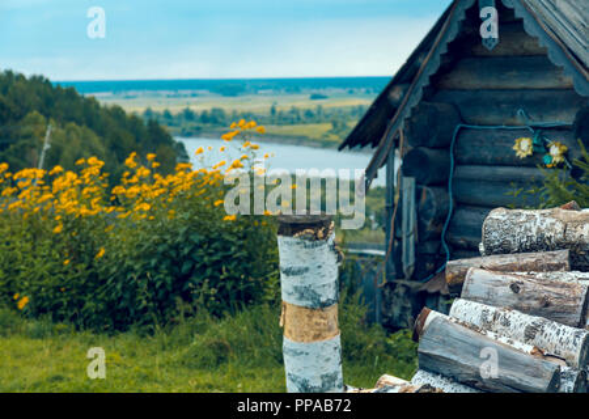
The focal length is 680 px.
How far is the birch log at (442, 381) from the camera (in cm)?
367.8
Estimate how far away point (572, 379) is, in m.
3.430
